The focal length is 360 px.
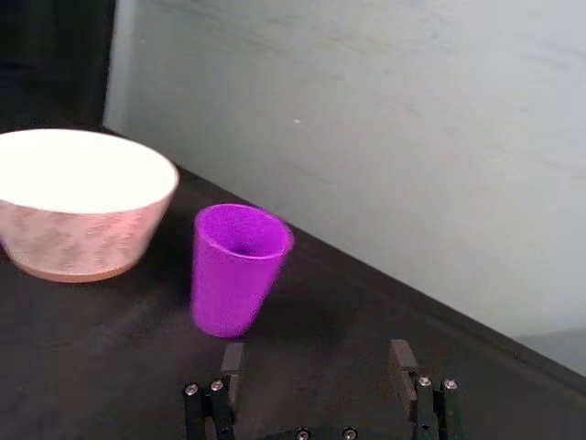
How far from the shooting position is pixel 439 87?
1.923 feet

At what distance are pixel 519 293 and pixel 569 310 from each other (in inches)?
3.11

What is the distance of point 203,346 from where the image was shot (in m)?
0.252

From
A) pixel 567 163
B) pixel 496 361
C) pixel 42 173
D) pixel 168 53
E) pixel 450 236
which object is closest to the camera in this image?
pixel 42 173

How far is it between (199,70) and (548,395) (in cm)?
77.6

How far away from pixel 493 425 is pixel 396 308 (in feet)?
0.401

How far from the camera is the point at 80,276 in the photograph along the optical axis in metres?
0.256

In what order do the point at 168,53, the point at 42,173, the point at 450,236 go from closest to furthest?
the point at 42,173 < the point at 450,236 < the point at 168,53

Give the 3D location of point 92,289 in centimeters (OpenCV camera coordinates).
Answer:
(-14.9, 5.1, 26.7)

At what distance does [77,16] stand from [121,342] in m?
0.764

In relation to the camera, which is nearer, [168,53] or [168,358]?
[168,358]

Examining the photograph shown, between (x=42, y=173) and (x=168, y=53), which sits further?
(x=168, y=53)

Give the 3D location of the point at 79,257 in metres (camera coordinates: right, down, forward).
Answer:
(-0.144, 0.025, 0.241)

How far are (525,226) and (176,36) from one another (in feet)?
2.521

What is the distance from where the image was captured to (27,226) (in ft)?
0.708

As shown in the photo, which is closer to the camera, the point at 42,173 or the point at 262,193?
the point at 42,173

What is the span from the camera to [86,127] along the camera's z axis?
50.1 centimetres

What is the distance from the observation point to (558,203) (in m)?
0.571

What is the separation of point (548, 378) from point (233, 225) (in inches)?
12.66

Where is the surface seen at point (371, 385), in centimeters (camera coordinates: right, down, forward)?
(5.9, 12.3, 26.9)

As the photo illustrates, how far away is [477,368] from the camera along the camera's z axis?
0.318 m

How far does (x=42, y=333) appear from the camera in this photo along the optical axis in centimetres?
22.6

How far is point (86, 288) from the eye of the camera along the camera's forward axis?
26.5 centimetres
